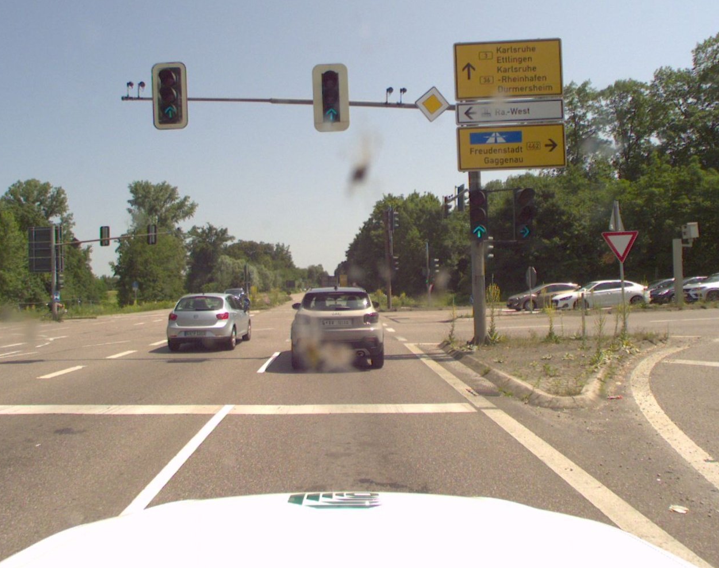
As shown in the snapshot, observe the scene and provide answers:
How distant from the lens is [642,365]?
10.1 m

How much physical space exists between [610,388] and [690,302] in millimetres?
24185

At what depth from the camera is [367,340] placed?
32.3 feet

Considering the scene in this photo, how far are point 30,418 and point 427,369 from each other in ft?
21.1

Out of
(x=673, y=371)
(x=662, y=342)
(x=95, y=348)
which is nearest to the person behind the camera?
(x=673, y=371)

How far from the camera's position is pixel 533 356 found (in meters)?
10.7

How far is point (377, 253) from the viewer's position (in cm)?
7545

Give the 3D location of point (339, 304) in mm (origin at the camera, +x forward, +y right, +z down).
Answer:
(12405, -494, 458)

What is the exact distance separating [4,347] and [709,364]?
18.6 metres

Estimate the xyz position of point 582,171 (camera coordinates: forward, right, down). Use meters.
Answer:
(54.90, 21.18, -10.72)

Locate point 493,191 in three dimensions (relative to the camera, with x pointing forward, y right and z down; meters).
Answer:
(75.24, 17.60, -12.10)

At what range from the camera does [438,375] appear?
952cm

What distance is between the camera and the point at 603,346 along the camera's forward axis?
38.0 ft

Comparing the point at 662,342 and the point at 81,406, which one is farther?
the point at 662,342

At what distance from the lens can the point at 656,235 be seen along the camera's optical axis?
46955 mm

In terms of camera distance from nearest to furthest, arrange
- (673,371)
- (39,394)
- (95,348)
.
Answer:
(39,394) < (673,371) < (95,348)

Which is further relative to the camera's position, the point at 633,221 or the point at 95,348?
the point at 633,221

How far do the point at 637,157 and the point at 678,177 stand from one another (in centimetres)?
1790

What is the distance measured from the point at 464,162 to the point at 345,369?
5.50 metres

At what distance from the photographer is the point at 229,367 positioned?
35.4 feet

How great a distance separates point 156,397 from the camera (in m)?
7.73

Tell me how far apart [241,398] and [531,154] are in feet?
28.4

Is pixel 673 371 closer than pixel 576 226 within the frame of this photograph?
Yes
